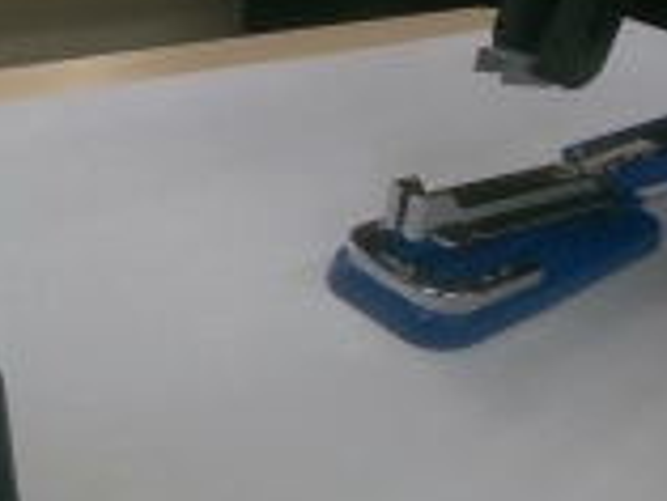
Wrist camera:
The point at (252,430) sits 237mm from the camera.
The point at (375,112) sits 455mm from the camera.
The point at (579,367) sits 278mm from the camera.
